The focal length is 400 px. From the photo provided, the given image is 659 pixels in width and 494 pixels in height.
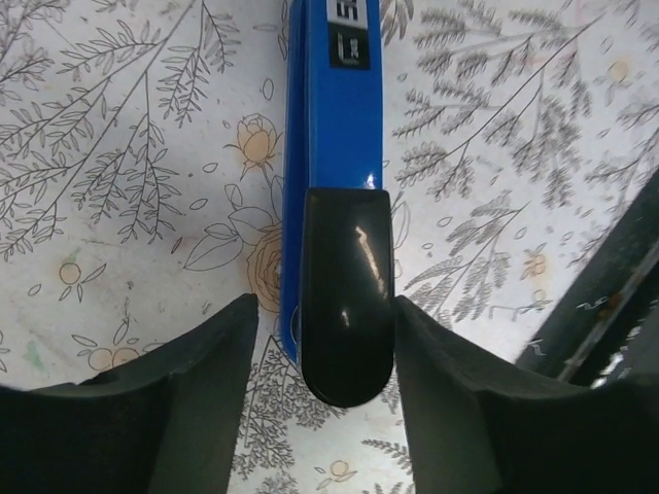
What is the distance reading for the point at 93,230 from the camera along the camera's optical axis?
0.157 m

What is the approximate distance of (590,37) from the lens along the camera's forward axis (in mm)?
180

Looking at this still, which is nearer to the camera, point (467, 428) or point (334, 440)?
point (467, 428)

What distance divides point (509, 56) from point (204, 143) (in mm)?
137

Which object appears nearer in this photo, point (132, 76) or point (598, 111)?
point (132, 76)

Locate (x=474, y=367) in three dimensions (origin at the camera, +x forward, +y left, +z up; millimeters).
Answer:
(81, -29, -24)

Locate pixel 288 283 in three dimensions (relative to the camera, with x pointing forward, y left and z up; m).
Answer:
(0.150, 0.016, -0.012)

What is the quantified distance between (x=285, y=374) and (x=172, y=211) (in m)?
0.082

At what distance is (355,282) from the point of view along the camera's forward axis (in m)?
0.114

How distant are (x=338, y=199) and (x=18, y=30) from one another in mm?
142

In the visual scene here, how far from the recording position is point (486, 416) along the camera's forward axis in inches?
2.41

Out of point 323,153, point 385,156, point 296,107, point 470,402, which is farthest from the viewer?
point 385,156

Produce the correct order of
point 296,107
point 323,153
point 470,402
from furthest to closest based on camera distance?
point 296,107 > point 323,153 > point 470,402

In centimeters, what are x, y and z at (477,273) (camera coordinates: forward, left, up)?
(18.0, -6.5, -0.9)

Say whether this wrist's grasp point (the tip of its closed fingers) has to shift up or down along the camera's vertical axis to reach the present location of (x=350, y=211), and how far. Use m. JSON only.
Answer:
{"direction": "up", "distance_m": 0.030}

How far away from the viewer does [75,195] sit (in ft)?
0.511

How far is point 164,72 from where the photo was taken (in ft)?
0.515

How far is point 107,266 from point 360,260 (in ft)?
0.353

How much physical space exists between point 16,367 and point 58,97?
0.108m

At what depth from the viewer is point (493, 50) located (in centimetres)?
17.4

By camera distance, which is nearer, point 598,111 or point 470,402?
point 470,402

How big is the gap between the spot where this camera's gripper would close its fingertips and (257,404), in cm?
5.8

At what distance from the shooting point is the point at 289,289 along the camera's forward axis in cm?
15.0

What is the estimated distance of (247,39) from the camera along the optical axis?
0.160 meters

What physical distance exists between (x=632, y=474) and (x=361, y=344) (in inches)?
3.08

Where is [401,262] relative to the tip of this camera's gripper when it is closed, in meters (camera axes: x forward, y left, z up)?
(0.026, -0.034, 0.014)

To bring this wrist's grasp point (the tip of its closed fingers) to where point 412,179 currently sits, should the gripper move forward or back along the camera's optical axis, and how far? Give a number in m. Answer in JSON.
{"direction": "forward", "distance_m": 0.024}
